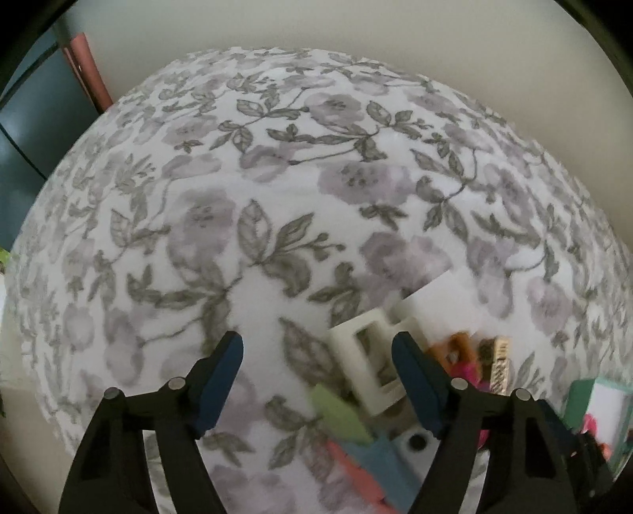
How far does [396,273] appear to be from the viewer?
15.7cm

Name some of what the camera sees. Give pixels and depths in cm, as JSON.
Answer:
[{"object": "floral cloth", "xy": [277, 178], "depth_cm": 18.0}]

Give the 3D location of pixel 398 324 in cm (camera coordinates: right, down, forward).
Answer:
(4.5, 2.9, 12.6)

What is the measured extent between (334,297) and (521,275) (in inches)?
6.49

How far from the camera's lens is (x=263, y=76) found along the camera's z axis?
25.8 cm

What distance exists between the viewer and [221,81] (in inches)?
10.26

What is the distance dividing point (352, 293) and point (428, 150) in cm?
16.3

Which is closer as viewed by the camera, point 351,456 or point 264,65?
point 351,456

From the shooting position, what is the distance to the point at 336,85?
9.47 inches

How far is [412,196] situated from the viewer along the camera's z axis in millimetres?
177

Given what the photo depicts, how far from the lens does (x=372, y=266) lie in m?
0.158

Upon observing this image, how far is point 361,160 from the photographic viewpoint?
19.1 centimetres

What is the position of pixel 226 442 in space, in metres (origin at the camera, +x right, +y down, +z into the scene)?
(-0.056, 0.109, 0.119)

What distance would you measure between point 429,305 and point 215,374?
0.111 metres

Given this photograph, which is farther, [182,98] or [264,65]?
[264,65]

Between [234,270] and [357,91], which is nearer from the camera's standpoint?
[234,270]

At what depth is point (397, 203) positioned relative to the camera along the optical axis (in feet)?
0.573

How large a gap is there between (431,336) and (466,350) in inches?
1.03
